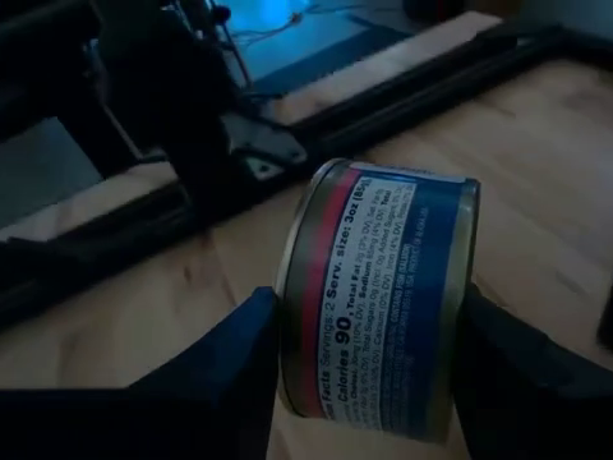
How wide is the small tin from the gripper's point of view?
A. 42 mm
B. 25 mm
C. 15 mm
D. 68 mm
A.
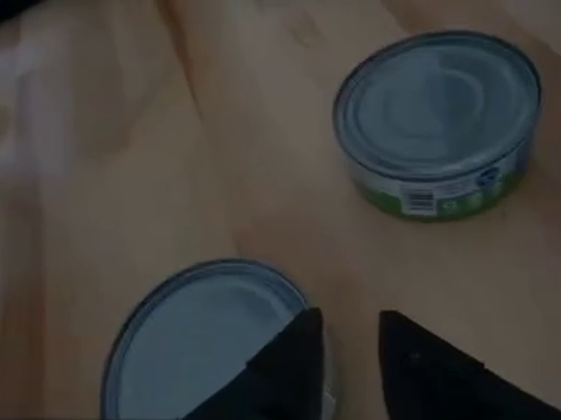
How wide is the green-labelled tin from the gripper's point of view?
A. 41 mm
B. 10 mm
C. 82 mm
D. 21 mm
C.
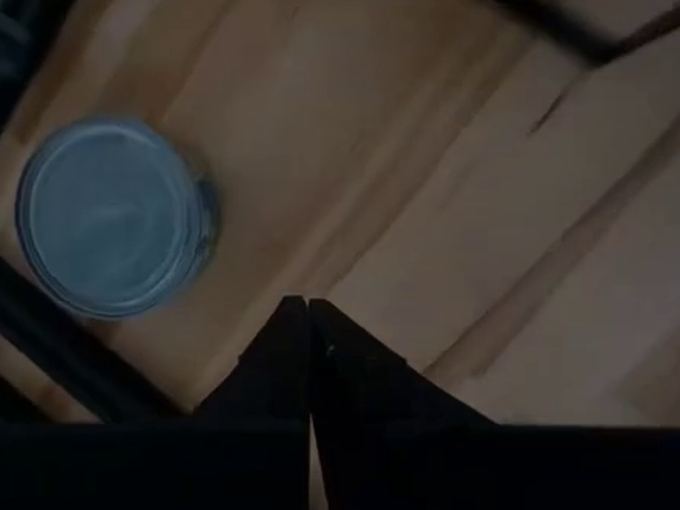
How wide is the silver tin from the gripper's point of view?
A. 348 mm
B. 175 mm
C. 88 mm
C.
